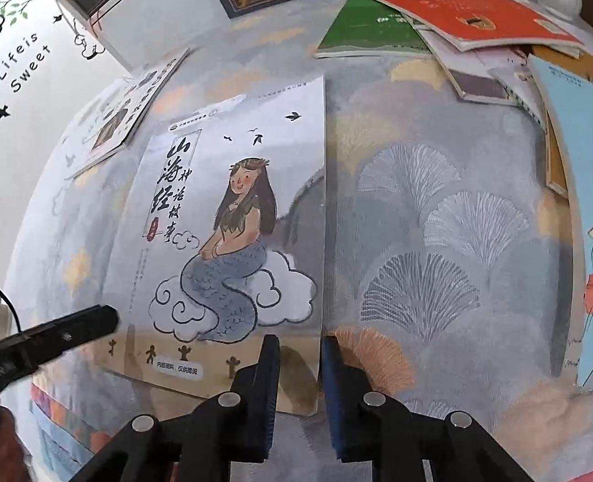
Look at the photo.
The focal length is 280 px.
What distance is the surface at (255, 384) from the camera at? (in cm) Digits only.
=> 8
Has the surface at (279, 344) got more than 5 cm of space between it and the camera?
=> Yes
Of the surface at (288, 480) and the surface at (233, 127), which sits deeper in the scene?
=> surface at (233, 127)
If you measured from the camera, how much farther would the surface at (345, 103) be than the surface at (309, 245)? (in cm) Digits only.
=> 4
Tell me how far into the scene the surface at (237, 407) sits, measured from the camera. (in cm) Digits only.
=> 7
